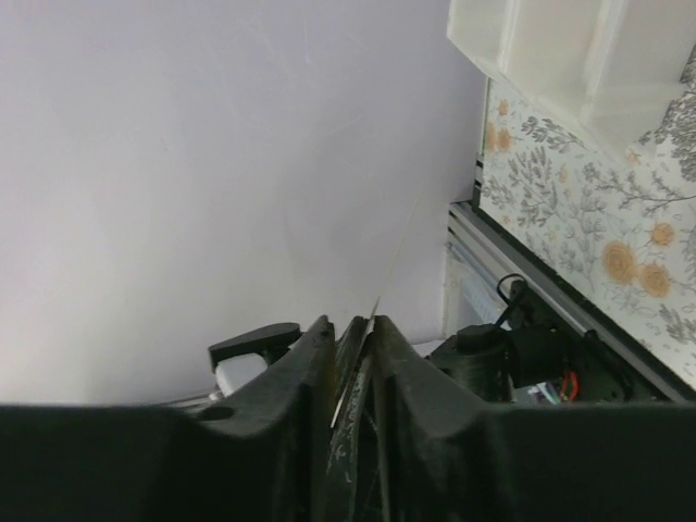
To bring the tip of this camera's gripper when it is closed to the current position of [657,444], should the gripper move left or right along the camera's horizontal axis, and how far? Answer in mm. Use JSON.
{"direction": "right", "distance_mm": 19}

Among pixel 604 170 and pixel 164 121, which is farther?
pixel 164 121

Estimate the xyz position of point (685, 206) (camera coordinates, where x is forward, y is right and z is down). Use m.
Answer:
(0.336, 0.247, -0.040)

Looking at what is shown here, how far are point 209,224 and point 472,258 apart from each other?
0.391 metres

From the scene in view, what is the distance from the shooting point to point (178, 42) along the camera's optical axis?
22.02 inches

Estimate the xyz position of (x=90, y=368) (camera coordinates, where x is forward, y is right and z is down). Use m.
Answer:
(0.751, -0.411, 0.171)

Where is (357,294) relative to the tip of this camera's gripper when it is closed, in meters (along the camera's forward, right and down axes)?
(0.656, 0.014, 0.037)

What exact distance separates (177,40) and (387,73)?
0.265 meters

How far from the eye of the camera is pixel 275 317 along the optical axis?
0.787m

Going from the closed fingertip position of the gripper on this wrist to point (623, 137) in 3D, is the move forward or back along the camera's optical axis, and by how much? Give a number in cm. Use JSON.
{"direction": "forward", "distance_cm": 18.5}

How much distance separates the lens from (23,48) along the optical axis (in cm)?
52.6

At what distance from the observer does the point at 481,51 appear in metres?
0.491

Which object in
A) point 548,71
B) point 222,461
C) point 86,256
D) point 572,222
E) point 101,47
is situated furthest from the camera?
point 86,256

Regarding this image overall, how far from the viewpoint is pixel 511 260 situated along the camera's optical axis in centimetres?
58.4

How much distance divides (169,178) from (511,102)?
44.6 cm

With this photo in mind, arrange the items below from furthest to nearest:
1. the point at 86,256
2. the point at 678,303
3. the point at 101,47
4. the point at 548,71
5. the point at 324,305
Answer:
the point at 324,305 → the point at 86,256 → the point at 101,47 → the point at 548,71 → the point at 678,303

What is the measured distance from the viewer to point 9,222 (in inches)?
24.15

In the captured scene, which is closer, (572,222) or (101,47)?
(572,222)

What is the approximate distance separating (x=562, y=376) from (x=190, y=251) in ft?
1.709

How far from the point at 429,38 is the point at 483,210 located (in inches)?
9.46

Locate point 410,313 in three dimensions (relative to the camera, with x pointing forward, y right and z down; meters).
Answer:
(0.856, 0.114, 0.096)

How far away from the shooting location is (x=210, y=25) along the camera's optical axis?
1.832ft

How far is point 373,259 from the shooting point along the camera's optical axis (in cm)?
77.7

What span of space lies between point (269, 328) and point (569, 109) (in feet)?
1.410

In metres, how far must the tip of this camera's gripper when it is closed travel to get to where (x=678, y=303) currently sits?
0.326

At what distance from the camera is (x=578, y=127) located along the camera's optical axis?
373 mm

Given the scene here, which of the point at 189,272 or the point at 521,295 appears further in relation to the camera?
the point at 189,272
